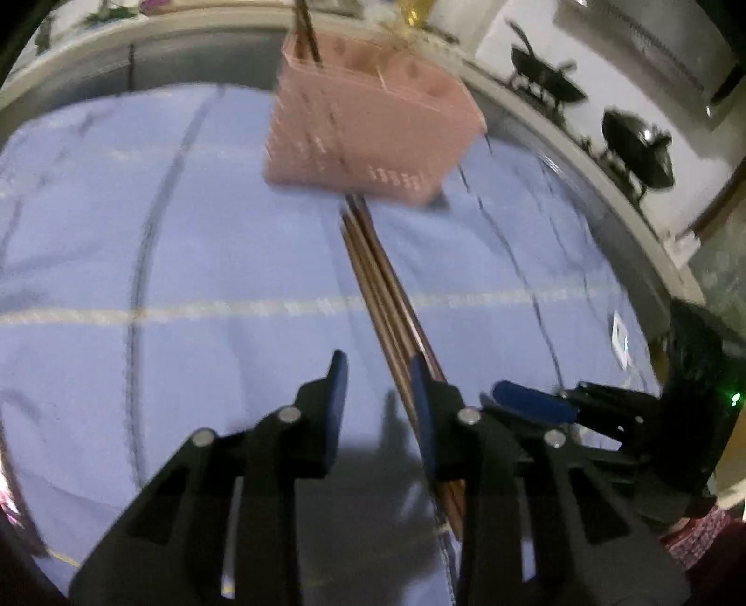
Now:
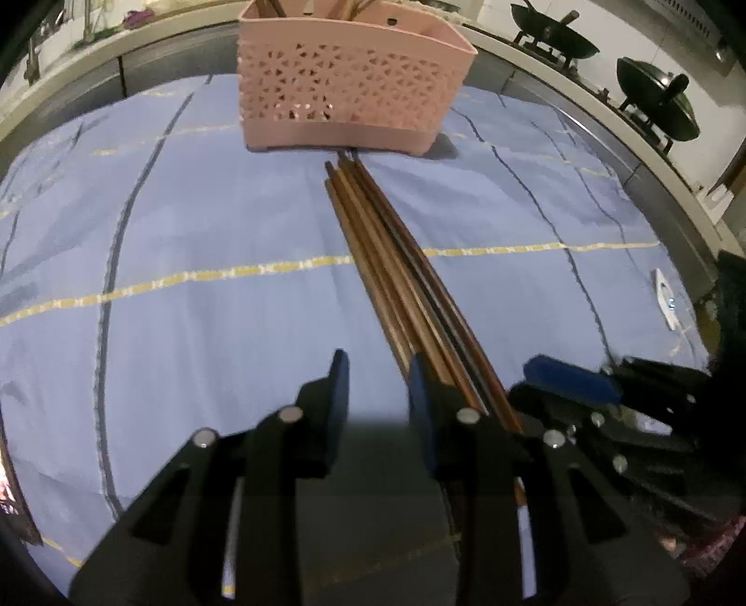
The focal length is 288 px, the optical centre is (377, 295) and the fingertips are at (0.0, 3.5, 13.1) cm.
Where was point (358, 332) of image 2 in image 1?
[366, 364]
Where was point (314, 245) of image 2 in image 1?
[329, 286]
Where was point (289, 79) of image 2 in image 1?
[317, 126]
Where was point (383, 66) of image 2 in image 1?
[398, 124]
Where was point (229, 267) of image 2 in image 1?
[256, 299]
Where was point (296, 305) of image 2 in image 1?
[317, 337]
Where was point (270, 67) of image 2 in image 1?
[301, 112]
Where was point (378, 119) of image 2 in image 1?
[387, 170]
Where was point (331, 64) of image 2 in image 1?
[355, 116]
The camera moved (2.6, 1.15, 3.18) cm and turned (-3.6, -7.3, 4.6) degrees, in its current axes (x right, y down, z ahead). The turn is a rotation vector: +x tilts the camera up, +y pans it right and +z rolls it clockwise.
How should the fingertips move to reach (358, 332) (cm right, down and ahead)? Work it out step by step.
Same point in image 1: (366, 364)
Lens distortion: small
Without the rotation = (366, 364) rotated by (3.6, 7.3, -4.6) degrees = (407, 345)
Parallax in x = 407 - 358 = 49 px
Pixels from centre = 407 - 377 = 30 px
Depth = (focal length * move right - pixels from centre * move ahead) / parallax = (288 * 2.6 - 30 * 3.18) / 49 = (748.8 - 95.4) / 49 = 653.4 / 49 = 13.3 cm
Right of the camera = (x - centre x) * depth / focal length = (358 - 377) * 13.3 / 288 = -0.9 cm
Down from the camera = (y - centre y) * depth / focal length = (332 - 295) * 13.3 / 288 = 1.7 cm
Offset = (right, down, depth) - fingertips = (-0.9, 1.7, 13.3) - (0.0, 3.5, 13.1) = (-0.9, -1.8, 0.2) cm
Between the fingers? maybe
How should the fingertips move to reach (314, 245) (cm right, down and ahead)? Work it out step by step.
Same point in image 1: (329, 286)
Lens distortion: small
Without the rotation = (329, 286) rotated by (3.6, 7.3, -4.6) degrees = (365, 270)
Parallax in x = 365 - 314 = 51 px
Pixels from centre = 365 - 377 = -12 px
Depth = (focal length * move right - pixels from centre * move ahead) / parallax = (288 * 2.6 - (-12) * 3.18) / 51 = (748.8 - (-38.16)) / 51 = 786.96 / 51 = 15.4 cm
Right of the camera = (x - centre x) * depth / focal length = (314 - 377) * 15.4 / 288 = -3.4 cm
Down from the camera = (y - centre y) * depth / focal length = (245 - 295) * 15.4 / 288 = -2.7 cm
Offset = (right, down, depth) - fingertips = (-3.4, -2.7, 15.4) - (0.0, 3.5, 13.1) = (-3.4, -6.2, 2.3) cm
Between the fingers? no
